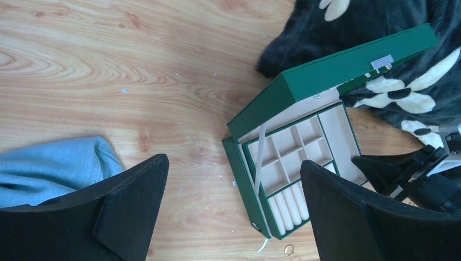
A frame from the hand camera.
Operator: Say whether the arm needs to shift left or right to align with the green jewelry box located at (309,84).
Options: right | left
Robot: right
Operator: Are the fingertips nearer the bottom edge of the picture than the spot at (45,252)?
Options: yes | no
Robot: no
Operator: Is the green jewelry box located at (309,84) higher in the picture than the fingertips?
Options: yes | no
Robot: yes
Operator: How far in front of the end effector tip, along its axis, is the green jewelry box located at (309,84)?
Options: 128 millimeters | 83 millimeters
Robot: 83 millimeters
